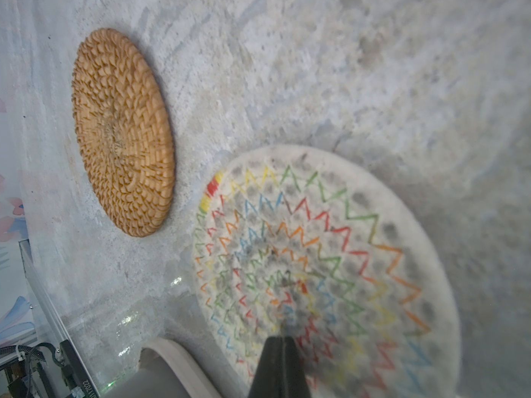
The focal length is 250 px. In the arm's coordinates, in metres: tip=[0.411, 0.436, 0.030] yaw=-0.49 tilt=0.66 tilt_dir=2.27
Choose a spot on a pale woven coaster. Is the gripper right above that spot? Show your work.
Pale woven coaster: at (348, 223)
Where the gripper would land: (291, 334)
Error right in the image ≈ 0.023 m
Error up in the image ≈ 0.050 m
Image right, in the arm's axes = (cos(yaw), sin(yaw)) = (cos(-0.49), sin(-0.49)) = (0.882, -0.471)
Image up, in the arm's axes = (-sin(yaw), cos(yaw)) = (0.471, 0.882)
Move = error right * image right + error up * image up = 0.023 * (0.882, -0.471) + 0.050 * (0.471, 0.882) = (0.044, 0.033) m
Target = tip + move = (0.411, 0.436) + (0.044, 0.033) = (0.455, 0.469) m
Distance to move = sqrt(0.044^2 + 0.033^2) = 0.055 m
Lined up (within 0.02 m)? 0.055 >= 0.02, so no
